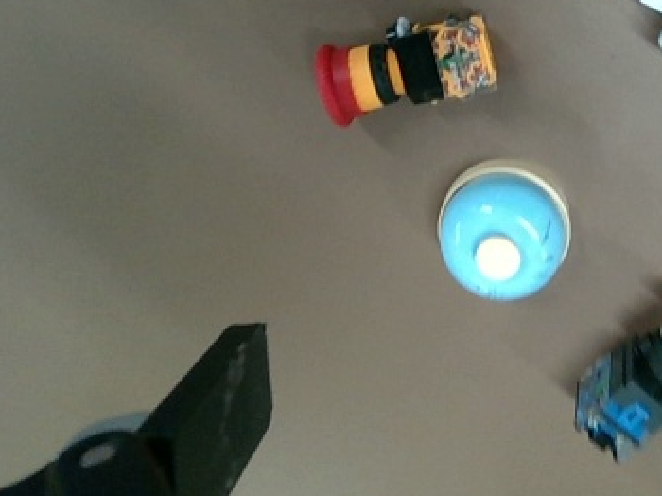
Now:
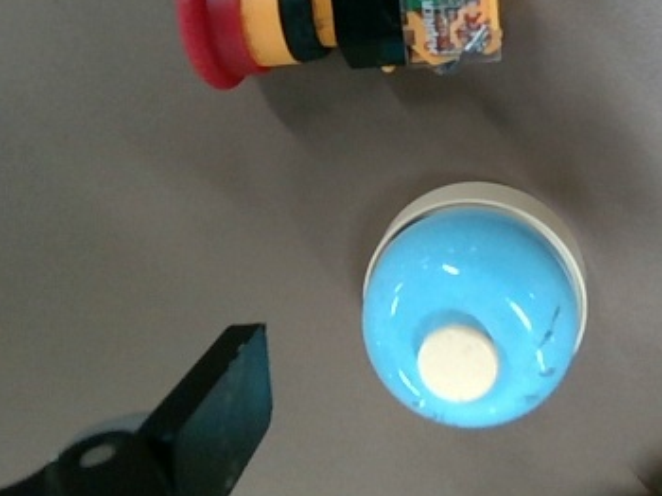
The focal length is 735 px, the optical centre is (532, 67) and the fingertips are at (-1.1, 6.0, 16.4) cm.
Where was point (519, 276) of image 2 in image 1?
[525, 208]
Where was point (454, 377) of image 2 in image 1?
[497, 268]
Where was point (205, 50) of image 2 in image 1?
[334, 107]
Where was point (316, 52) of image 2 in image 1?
[394, 98]
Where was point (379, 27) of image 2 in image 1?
[428, 81]
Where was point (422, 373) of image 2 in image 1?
[479, 268]
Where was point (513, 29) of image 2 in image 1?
[502, 67]
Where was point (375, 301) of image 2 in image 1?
[446, 234]
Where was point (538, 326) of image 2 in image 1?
[540, 233]
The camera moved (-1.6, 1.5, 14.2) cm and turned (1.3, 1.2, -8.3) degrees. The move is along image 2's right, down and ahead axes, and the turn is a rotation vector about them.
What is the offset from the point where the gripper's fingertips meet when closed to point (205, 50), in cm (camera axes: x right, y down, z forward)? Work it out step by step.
Match in image 1: (334, 107)
Lens distortion: small
With the camera's turn undone = (334, 107) rotated by (-1.3, -1.2, 8.3) degrees = (312, 94)
Parallax in x = 312 − 205 = 107 px
Pixels from centre = 312 − 532 = -220 px
Depth = (focal length × move right − pixels from centre × move ahead) / parallax = (735 × (-1.6) − (-220) × 14.2) / 107 = (-1176 − (-3124)) / 107 = 1948 / 107 = 18.2 cm
Right of the camera = (x − centre x) × depth / focal length = (205 − 532) × 18.2 / 735 = -8.1 cm
Down from the camera = (y − centre y) × depth / focal length = (50 − 67) × 18.2 / 735 = -0.4 cm
Offset = (right, down, depth) − fingertips = (-8.1, -0.4, 18.2) − (-1.1, 6.0, 16.4) = (-7.0, -6.4, 1.8) cm
Would closing now pinch that exact spot? no
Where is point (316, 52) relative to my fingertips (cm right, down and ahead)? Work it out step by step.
Match in image 1: (394, 98)
Lens distortion: small
With the camera's turn undone = (394, 98) rotated by (-1.3, -1.2, 8.3) degrees = (374, 93)
Parallax in x = 374 − 316 = 58 px
Pixels from centre = 374 − 532 = -158 px
Depth = (focal length × move right − pixels from centre × move ahead) / parallax = (735 × (-1.6) − (-158) × 14.2) / 58 = (-1176 − (-2243.6)) / 58 = 1067.6 / 58 = 18.4 cm
Right of the camera = (x − centre x) × depth / focal length = (316 − 532) × 18.4 / 735 = -5.4 cm
Down from the camera = (y − centre y) × depth / focal length = (52 − 67) × 18.4 / 735 = -0.4 cm
Offset = (right, down, depth) − fingertips = (-5.4, -0.4, 18.4) − (-1.1, 6.0, 16.4) = (-4.3, -6.4, 2.0) cm
Would closing now pinch that exact spot? no
